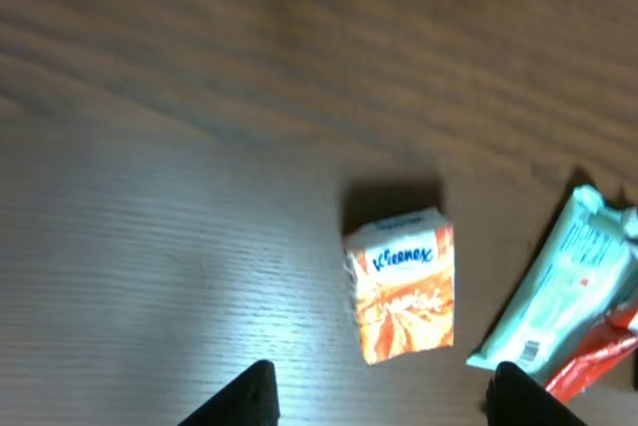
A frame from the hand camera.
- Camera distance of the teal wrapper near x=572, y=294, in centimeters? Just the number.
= 26.1
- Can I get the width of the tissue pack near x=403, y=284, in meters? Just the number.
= 0.050
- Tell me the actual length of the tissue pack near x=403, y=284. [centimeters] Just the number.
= 7.2
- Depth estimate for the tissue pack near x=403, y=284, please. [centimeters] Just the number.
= 21.7
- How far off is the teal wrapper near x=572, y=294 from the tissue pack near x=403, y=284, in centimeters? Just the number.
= 11.1
